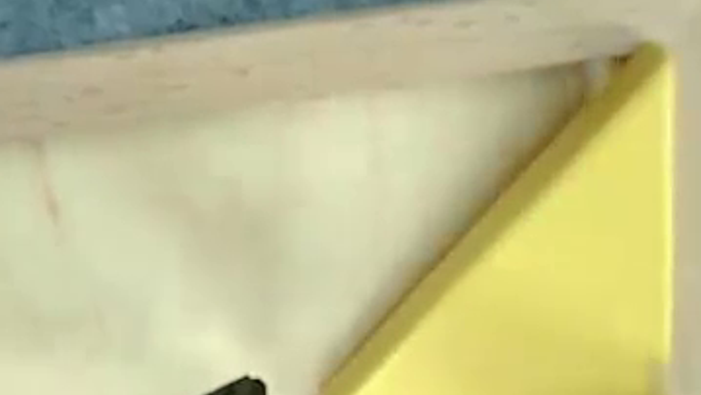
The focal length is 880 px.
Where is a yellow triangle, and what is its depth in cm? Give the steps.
Location: (506, 394)
Endpoints: (373, 333), (668, 339)
Apparent span = sqrt((668 - 373)^2 + (339 - 333)^2) = 295 px
Physical span: about 4.1 cm
Depth = focal length * physical span / apparent span = 880 * 4.1 / 295 = 12.2 cm
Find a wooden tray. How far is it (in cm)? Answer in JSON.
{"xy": [59, 243], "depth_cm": 12.4}
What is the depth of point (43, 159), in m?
0.119
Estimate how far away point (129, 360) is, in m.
0.130
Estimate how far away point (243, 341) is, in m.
0.129
